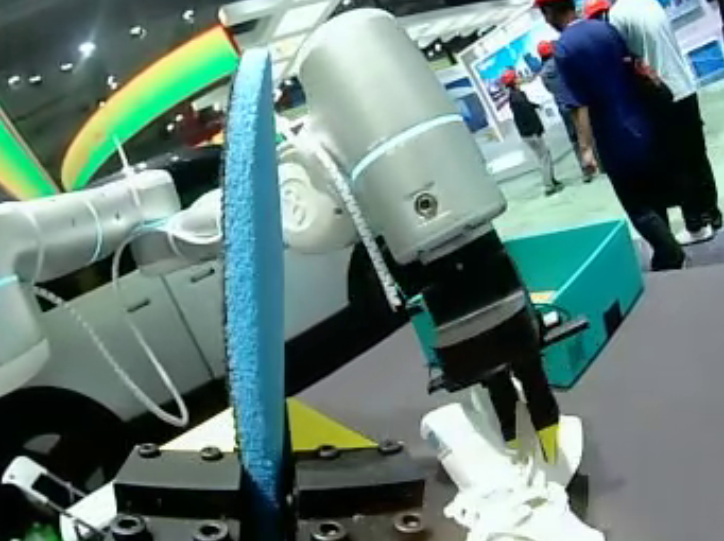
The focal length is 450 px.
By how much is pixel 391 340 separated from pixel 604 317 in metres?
0.604

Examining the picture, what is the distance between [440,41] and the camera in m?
7.657

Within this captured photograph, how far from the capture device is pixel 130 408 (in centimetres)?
235.6

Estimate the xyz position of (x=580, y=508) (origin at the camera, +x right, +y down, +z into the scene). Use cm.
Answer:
(24.5, 24.8, 39.0)

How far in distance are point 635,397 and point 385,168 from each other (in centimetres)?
47.2

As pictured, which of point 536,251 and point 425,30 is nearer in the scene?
point 536,251

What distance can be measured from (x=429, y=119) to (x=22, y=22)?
21.100 feet

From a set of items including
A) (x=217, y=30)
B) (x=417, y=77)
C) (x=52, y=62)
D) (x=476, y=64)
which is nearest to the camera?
(x=417, y=77)

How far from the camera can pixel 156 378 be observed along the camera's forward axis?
2.413m

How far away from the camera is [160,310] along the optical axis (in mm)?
2417

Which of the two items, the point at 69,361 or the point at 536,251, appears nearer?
the point at 536,251

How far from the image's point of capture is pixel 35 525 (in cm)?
145.9

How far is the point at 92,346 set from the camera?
2281 mm

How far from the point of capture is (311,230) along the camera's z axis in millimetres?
344

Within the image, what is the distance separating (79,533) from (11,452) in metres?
1.268

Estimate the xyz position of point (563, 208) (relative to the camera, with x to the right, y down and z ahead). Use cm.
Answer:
(211.4, -58.6, 430.9)

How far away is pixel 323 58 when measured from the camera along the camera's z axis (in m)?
0.301

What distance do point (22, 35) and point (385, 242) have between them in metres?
6.546

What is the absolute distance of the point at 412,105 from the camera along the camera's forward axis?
296 millimetres

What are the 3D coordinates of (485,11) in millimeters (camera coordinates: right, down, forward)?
(2700, -4980, 7680)

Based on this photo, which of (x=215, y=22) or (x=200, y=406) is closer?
(x=200, y=406)

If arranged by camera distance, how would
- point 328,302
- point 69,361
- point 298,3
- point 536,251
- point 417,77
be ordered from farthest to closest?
point 298,3, point 328,302, point 69,361, point 536,251, point 417,77

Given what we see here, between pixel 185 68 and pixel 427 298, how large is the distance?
23.130ft
